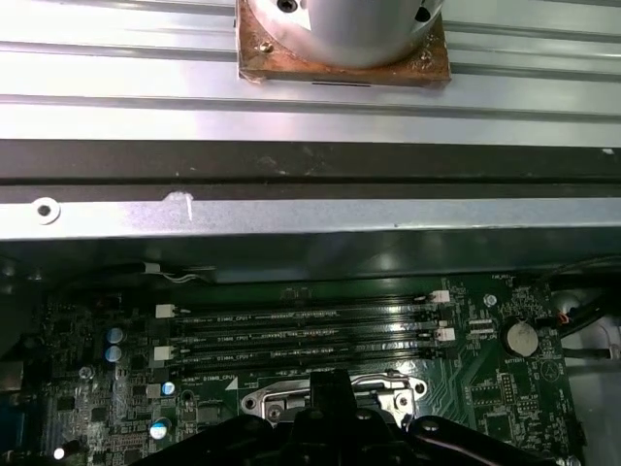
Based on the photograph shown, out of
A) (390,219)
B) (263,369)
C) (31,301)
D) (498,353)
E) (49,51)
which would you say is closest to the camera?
(390,219)

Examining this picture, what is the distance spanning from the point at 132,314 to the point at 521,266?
0.23m

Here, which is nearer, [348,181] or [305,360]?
[348,181]

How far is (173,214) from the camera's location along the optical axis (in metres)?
0.07

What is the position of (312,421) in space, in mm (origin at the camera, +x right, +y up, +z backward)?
(1, -52, -107)

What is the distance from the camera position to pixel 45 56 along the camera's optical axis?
0.826 feet

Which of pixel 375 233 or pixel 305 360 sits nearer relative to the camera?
pixel 375 233

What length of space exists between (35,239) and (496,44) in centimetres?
35.5

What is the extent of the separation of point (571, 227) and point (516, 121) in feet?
0.82

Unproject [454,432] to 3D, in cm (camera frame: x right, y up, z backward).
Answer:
(4.0, -5.3, -10.4)

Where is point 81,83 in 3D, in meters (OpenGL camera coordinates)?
(-0.150, 0.102, -0.251)

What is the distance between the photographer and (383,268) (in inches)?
7.88

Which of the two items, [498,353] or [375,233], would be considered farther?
[498,353]

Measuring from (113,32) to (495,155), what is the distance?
28.2cm

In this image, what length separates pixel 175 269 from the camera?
182 millimetres

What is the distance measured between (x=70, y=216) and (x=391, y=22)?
241mm

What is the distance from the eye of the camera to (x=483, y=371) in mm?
224

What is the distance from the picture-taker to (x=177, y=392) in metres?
0.20

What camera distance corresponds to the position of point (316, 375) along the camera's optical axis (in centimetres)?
14.3

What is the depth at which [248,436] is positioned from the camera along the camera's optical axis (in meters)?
0.10

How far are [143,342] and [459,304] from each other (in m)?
0.18

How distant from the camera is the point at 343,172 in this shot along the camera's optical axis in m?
0.07

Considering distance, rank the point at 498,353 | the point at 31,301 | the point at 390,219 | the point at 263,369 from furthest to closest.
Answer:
the point at 498,353
the point at 263,369
the point at 31,301
the point at 390,219
